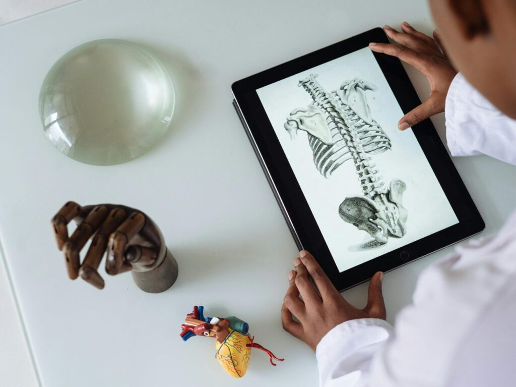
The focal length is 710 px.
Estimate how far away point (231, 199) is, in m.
0.99
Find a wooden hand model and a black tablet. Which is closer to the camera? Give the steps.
Wooden hand model: pixel (119, 244), depth ≈ 77.7 cm
Black tablet: pixel (353, 160), depth ≈ 98.8 cm
Compare the depths: 77.7 < 98.8
Answer: wooden hand model
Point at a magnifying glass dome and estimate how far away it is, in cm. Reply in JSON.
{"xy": [106, 102], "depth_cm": 95.7}
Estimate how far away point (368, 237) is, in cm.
96.6
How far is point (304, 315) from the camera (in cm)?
93.9
